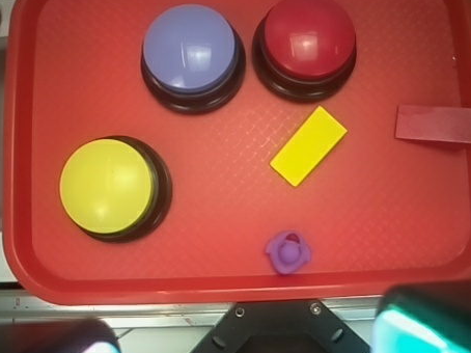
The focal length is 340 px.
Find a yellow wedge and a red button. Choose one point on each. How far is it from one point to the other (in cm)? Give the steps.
Yellow wedge: at (308, 145), depth ≈ 27.8 cm
Red button: at (308, 35), depth ≈ 25.8 cm
Gap across the image ≈ 8.1 cm
Depth gap = 27.8 - 25.8 = 2.0 cm
Total distance = √(gap across the image² + depth gap²) = √(8.1² + 2.0²) = 8.3 cm
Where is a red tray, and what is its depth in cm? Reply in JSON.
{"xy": [73, 86], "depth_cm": 29.0}
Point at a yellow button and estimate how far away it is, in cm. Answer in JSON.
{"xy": [108, 187], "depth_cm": 24.9}
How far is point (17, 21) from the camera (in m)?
0.28
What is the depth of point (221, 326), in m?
0.27
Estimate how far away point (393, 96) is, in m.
0.30
